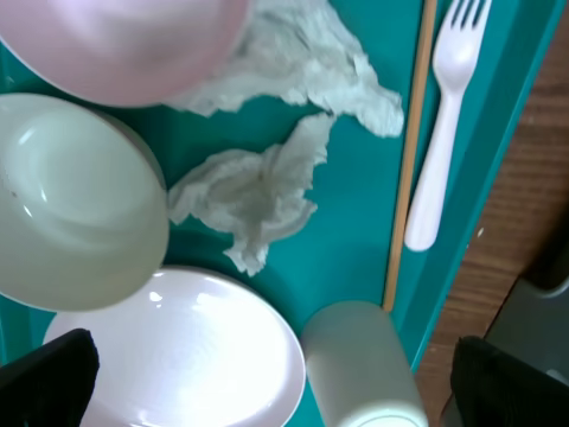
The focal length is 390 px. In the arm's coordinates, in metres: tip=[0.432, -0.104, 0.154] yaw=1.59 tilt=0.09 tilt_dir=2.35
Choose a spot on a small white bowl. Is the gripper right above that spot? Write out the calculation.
Small white bowl: pixel (44, 187)
Going straight down, the gripper lands at: (259, 181)
Offset right in the image: about -0.131 m
Offset up in the image: about -0.007 m
Image right, in the arm's axes = (cos(yaw), sin(yaw)) = (cos(1.59), sin(1.59)) = (-0.019, 1.000)
Image up, in the arm's axes = (-sin(yaw), cos(yaw)) = (-1.000, -0.019)
Move = offset right * image right + offset up * image up = -0.131 * (-0.019, 1.000) + (-0.007) * (-1.000, -0.019) = (0.009, -0.131) m
New position = tip + move = (0.432, -0.104) + (0.009, -0.131) = (0.441, -0.235) m
Distance to move = sqrt(0.009^2 + (-0.131)^2) = 0.131 m
Lined up (within 0.02 m)? 0.131 >= 0.02, so no
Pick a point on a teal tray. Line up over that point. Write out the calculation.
Teal tray: pixel (326, 265)
Going straight down, the gripper lands at: (259, 181)
Offset right in the image: about 0.047 m
Offset up in the image: about -0.067 m
Image right, in the arm's axes = (cos(yaw), sin(yaw)) = (cos(1.59), sin(1.59)) = (-0.019, 1.000)
Image up, in the arm's axes = (-sin(yaw), cos(yaw)) = (-1.000, -0.019)
Move = offset right * image right + offset up * image up = 0.047 * (-0.019, 1.000) + (-0.067) * (-1.000, -0.019) = (0.066, 0.048) m
New position = tip + move = (0.432, -0.104) + (0.066, 0.048) = (0.498, -0.056) m
Distance to move = sqrt(0.066^2 + 0.048^2) = 0.082 m
Lined up to begin with (within 0.02 m)? 0.082 >= 0.02, so no
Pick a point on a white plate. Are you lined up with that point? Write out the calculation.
White plate: pixel (202, 357)
Going straight down, the gripper lands at: (259, 181)
Offset right in the image: about -0.045 m
Offset up in the image: about -0.145 m
Image right, in the arm's axes = (cos(yaw), sin(yaw)) = (cos(1.59), sin(1.59)) = (-0.019, 1.000)
Image up, in the arm's axes = (-sin(yaw), cos(yaw)) = (-1.000, -0.019)
Move = offset right * image right + offset up * image up = -0.045 * (-0.019, 1.000) + (-0.145) * (-1.000, -0.019) = (0.146, -0.042) m
New position = tip + move = (0.432, -0.104) + (0.146, -0.042) = (0.578, -0.146) m
Distance to move = sqrt(0.146^2 + (-0.042)^2) = 0.152 m
Lined up (within 0.02 m)? 0.152 >= 0.02, so no
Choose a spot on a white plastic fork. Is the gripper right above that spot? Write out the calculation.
White plastic fork: pixel (462, 25)
Going straight down, the gripper lands at: (259, 181)
Offset right in the image: about 0.110 m
Offset up in the image: about 0.084 m
Image right, in the arm's axes = (cos(yaw), sin(yaw)) = (cos(1.59), sin(1.59)) = (-0.019, 1.000)
Image up, in the arm's axes = (-sin(yaw), cos(yaw)) = (-1.000, -0.019)
Move = offset right * image right + offset up * image up = 0.110 * (-0.019, 1.000) + 0.084 * (-1.000, -0.019) = (-0.086, 0.108) m
New position = tip + move = (0.432, -0.104) + (-0.086, 0.108) = (0.346, 0.004) m
Distance to move = sqrt((-0.086)^2 + 0.108^2) = 0.138 m
Lined up (within 0.02 m)? 0.138 >= 0.02, so no
